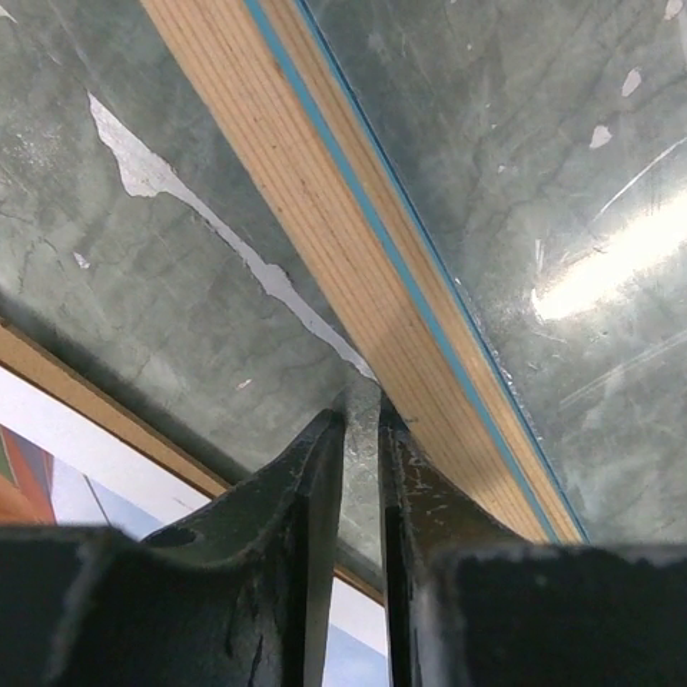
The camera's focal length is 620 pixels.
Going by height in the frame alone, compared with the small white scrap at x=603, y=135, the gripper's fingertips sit lower.
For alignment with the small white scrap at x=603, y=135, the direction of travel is right.
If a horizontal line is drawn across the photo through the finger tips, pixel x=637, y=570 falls below it.
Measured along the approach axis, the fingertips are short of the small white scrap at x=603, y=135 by 2.7 centimeters.
